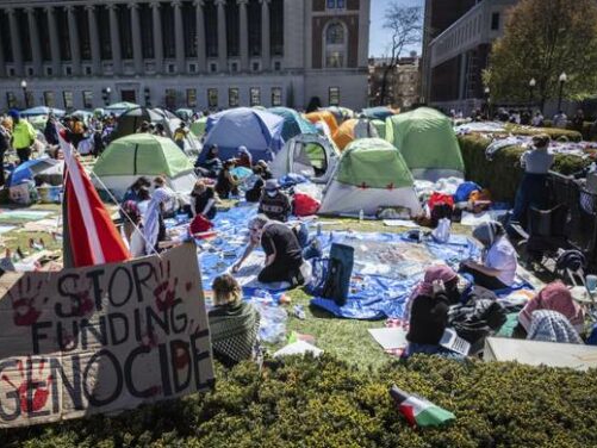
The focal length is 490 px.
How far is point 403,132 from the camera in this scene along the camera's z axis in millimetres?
14786

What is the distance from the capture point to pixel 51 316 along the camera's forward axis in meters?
3.07

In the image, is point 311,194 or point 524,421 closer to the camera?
point 524,421

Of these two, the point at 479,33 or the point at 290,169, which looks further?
the point at 479,33

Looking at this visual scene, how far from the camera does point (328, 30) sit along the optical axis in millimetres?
58996

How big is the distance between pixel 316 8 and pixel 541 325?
59.9 m

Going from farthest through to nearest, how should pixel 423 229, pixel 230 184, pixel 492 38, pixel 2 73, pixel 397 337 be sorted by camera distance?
pixel 2 73, pixel 492 38, pixel 230 184, pixel 423 229, pixel 397 337

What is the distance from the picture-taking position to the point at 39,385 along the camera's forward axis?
9.53ft

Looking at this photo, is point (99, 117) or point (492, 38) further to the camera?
point (492, 38)

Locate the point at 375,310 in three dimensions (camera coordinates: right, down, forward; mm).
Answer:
(992, 1111, 6351)

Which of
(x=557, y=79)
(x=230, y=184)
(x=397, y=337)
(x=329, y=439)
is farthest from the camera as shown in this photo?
(x=557, y=79)

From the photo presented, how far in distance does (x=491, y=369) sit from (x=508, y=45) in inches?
1330

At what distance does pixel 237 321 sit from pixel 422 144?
37.1 ft

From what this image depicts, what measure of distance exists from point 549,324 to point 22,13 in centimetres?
7589

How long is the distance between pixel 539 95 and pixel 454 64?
30224mm

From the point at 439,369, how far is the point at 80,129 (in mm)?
21116

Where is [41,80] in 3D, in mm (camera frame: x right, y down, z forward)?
(-33694, -18795, 62694)

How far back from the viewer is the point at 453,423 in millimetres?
2742

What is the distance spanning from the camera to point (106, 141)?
71.3ft

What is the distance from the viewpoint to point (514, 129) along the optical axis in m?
15.2

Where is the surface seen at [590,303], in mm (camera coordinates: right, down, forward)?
(3086, 839, 5329)

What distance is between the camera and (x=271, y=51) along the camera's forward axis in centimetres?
6166

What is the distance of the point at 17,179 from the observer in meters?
12.5
